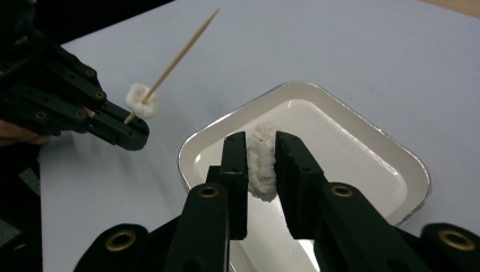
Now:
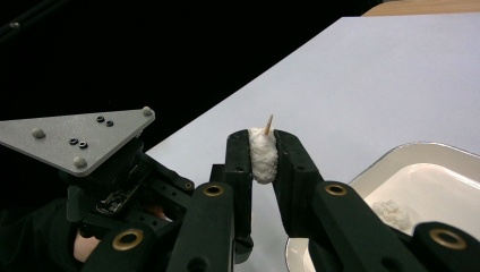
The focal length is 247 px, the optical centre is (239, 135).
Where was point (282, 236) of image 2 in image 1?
[179, 144]
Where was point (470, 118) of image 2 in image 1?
[342, 71]
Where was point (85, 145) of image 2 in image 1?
out of view
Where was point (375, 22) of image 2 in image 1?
out of view
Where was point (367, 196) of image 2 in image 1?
[254, 119]
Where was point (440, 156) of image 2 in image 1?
[313, 95]
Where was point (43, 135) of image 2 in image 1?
out of view
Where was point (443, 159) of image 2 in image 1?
[314, 97]
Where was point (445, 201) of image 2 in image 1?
[305, 127]
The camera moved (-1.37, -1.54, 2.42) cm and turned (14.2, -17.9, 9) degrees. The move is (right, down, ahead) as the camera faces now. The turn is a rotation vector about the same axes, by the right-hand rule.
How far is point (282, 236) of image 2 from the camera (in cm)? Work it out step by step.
In image 1: (179, 144)
Lens distortion: small
With the camera's turn undone = (179, 144) rotated by (-14.2, 17.9, -9) degrees = (264, 210)
Disparity in y = 210 - 236 = -26 px
Pixels from centre = 210 - 135 = 75 px
Depth = (focal length × move down - pixels from centre × move ahead) / disparity = (247 × (-1.54) - 75 × 2.42) / (-26) = (-380.38 - 181.5) / (-26) = -561.88 / (-26) = 21.6 cm
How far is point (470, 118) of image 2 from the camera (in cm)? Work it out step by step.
In image 1: (342, 71)
Lens distortion: small
With the camera's turn undone = (342, 71) rotated by (-14.2, 17.9, -9) degrees = (433, 103)
Disparity in x = 433 - 470 = -37 px
Pixels from centre = 433 - 239 = 194 px
Depth = (focal length × move right - pixels from centre × move ahead) / disparity = (247 × (-1.37) - 194 × 2.42) / (-37) = (-338.39 - 469.48) / (-37) = -807.87 / (-37) = 21.8 cm
